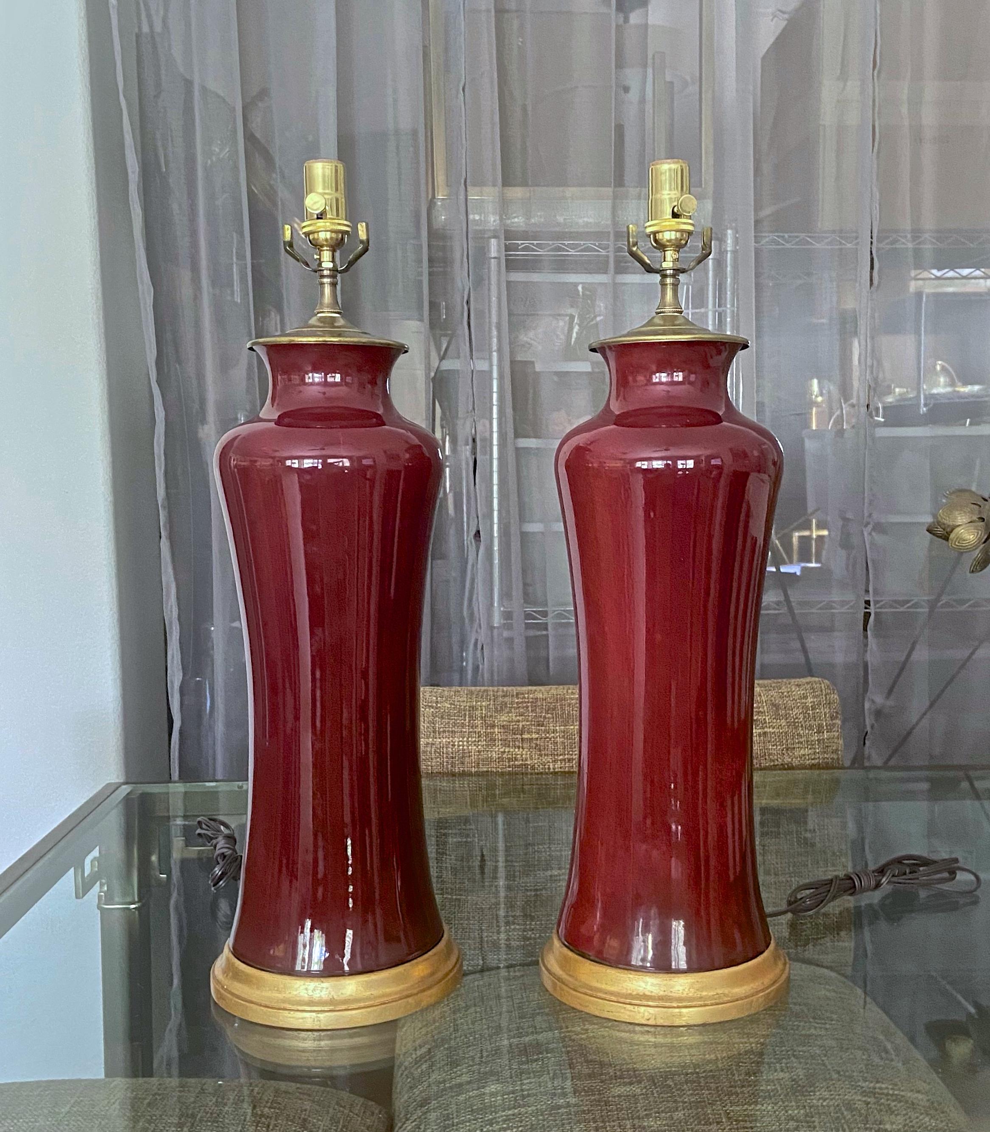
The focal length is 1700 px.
Next: overall length of the oxblood glazed vase @ (668, 660). [centimeters] Roughly is fine. Format: JSON
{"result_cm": 52}
How long is the gold lamp base @ (662, 988) in reality? [centimeters] Roughly is fine. Format: JSON
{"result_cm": 19}
